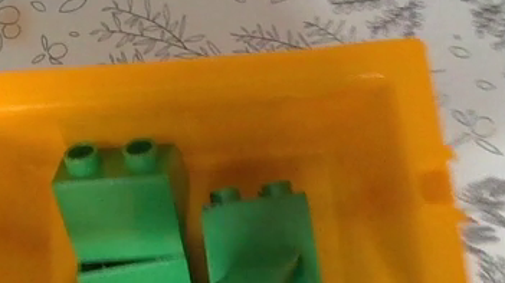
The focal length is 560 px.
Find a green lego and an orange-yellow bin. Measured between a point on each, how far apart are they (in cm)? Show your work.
Green lego: pixel (271, 224), depth ≈ 16.2 cm
Orange-yellow bin: pixel (341, 121), depth ≈ 15.4 cm
Offset across the image ≈ 3.5 cm
Depth offset = 16.2 - 15.4 = 0.8 cm
Total distance = sqrt(offset across the image^2 + depth offset^2) = sqrt(3.5^2 + 0.8^2) = 3.6 cm
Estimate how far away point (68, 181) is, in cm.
14.3
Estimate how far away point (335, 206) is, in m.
0.192
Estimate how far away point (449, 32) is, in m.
0.212
